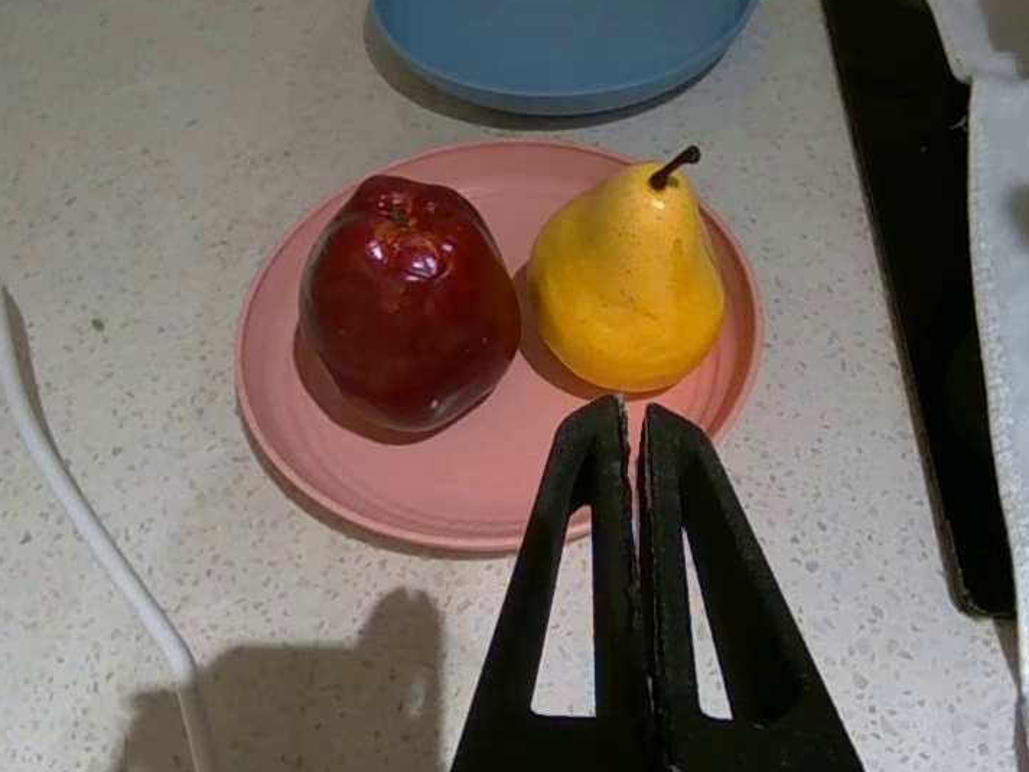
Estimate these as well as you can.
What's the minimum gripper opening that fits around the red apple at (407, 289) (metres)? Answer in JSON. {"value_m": 0.066}
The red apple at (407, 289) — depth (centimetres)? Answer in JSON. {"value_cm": 28.2}
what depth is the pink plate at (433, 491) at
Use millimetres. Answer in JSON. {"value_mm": 329}
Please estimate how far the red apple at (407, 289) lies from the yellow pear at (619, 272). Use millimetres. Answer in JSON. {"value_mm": 68}
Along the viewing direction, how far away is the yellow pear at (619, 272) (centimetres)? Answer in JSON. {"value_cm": 29.8}
